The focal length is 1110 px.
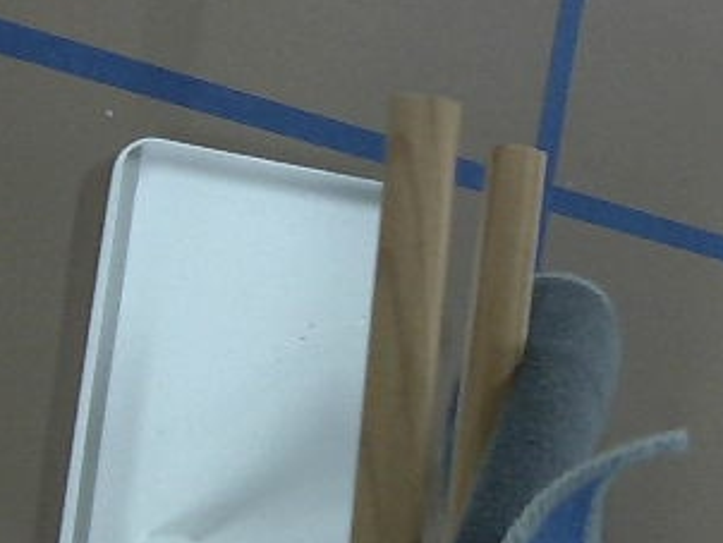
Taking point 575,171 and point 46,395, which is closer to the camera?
point 46,395

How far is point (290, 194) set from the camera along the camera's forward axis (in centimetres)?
35.9

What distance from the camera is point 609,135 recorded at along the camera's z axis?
16.48 inches

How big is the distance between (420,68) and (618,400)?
147 millimetres

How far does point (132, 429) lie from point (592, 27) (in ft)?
0.732

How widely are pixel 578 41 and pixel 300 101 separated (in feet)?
0.384

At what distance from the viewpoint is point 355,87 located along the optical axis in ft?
1.219

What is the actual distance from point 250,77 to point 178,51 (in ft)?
0.080

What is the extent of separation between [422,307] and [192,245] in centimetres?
13.6

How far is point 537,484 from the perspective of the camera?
0.216 meters

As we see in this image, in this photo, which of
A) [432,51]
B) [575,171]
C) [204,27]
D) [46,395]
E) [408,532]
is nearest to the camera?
[408,532]

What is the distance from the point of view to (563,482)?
210 millimetres

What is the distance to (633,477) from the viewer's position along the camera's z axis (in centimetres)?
42.2

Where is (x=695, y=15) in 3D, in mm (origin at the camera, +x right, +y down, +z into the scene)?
(134, -103, 439)

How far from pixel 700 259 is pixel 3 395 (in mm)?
266

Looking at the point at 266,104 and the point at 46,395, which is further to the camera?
the point at 266,104

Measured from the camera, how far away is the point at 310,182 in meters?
0.362

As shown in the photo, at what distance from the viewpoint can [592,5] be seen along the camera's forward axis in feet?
1.364

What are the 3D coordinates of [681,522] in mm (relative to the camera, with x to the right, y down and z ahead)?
(124, 97, 432)

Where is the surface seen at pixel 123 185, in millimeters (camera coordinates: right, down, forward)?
(-71, -26, 334)

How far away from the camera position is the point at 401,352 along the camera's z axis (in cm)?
22.5

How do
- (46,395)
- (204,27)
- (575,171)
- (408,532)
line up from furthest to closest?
(575,171)
(204,27)
(46,395)
(408,532)

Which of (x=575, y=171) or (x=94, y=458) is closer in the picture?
(x=94, y=458)
